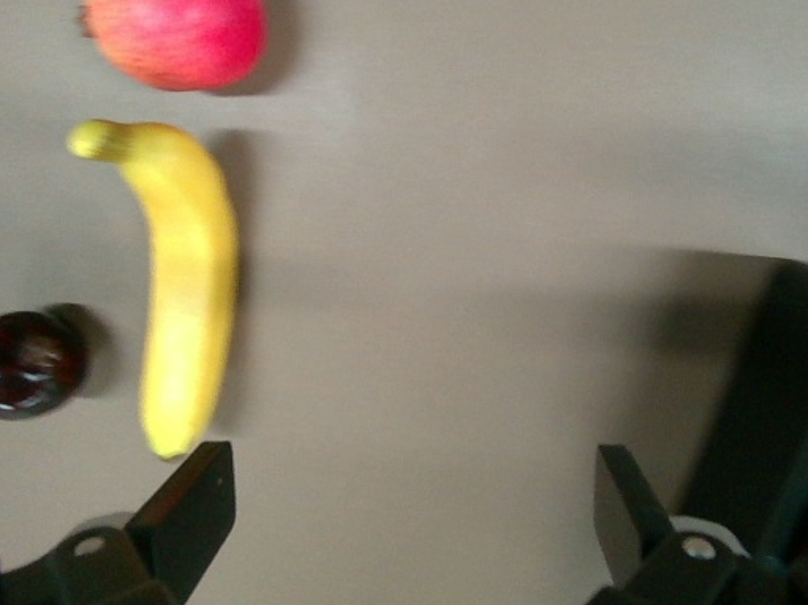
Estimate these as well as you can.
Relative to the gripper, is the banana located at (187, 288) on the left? yep
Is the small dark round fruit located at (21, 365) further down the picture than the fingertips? Nope.
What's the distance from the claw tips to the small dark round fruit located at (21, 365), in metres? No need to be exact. The gap is 0.27m.
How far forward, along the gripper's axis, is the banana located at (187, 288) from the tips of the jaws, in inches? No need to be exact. Around 6in forward.
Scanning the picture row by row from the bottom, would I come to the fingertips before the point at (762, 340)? Yep.
